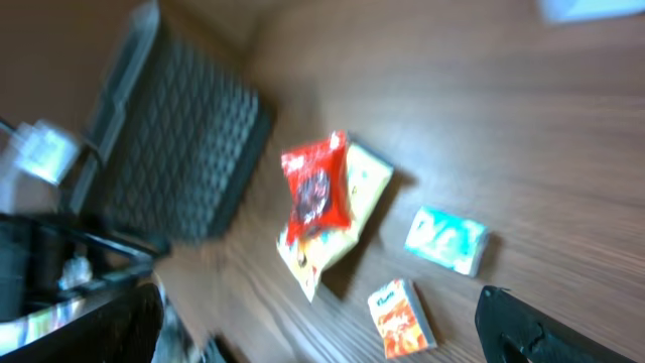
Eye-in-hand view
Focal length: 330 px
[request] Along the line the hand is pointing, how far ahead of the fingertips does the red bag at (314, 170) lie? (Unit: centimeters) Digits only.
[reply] 36.4
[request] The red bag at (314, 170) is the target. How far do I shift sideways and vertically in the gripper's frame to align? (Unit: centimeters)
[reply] left: 0.9; down: 11.2
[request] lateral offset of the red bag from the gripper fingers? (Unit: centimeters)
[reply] left: 0.9
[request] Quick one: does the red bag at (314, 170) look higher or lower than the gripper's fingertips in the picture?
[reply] higher
